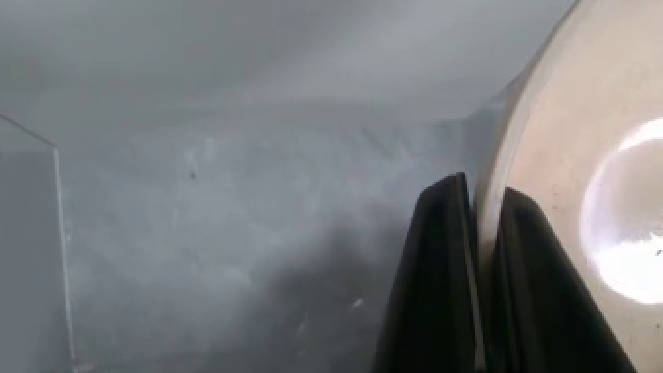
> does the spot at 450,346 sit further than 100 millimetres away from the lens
No
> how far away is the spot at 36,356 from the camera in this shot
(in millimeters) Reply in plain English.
From the lens, the spot at 36,356 is about 599 millimetres away.
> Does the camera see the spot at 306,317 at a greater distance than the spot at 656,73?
Yes
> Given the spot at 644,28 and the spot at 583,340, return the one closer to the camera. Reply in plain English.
Out of the spot at 644,28 and the spot at 583,340, closest to the camera is the spot at 583,340.
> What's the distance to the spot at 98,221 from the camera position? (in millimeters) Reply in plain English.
The spot at 98,221 lies at roughly 696 millimetres from the camera.
